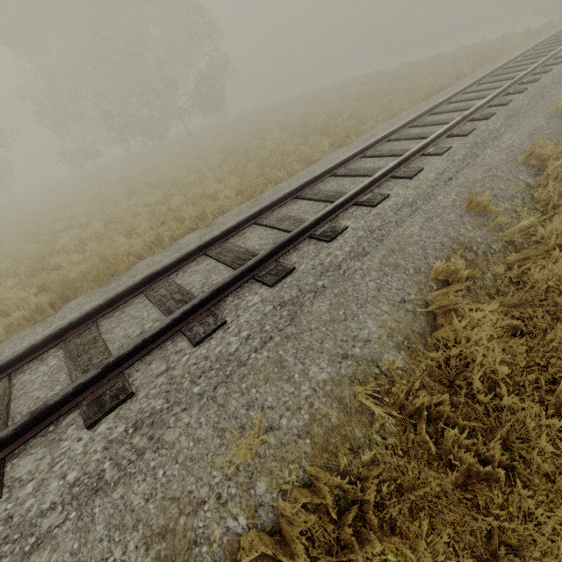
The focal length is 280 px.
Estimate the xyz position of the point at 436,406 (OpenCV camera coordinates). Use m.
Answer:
(1.45, 1.16, 2.61)

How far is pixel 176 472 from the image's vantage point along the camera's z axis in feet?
7.68

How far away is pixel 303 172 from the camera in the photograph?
823cm

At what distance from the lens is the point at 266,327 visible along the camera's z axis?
333cm

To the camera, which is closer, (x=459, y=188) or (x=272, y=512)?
(x=272, y=512)

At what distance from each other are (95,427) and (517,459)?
3.73 m

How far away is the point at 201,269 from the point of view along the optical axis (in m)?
4.80

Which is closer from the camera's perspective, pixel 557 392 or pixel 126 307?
pixel 557 392

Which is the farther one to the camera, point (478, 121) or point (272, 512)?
point (478, 121)

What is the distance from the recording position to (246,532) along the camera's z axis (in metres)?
2.03

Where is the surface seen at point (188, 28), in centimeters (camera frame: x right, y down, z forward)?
(-832, -2267, 2523)

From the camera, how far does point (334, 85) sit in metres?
31.8

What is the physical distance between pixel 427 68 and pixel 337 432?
26317mm

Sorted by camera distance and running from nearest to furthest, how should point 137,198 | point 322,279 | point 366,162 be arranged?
1. point 322,279
2. point 366,162
3. point 137,198

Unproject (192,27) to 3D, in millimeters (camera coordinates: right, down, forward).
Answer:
(-7901, -22680, 25156)

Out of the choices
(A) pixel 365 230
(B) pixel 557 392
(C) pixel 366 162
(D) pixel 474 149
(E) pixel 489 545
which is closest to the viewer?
(E) pixel 489 545

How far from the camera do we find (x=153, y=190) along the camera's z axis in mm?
12438

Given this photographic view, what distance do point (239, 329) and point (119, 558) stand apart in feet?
6.67

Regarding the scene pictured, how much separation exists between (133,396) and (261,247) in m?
2.88

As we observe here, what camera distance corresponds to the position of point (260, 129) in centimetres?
1977

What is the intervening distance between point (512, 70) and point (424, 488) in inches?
588

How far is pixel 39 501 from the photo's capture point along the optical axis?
7.68ft
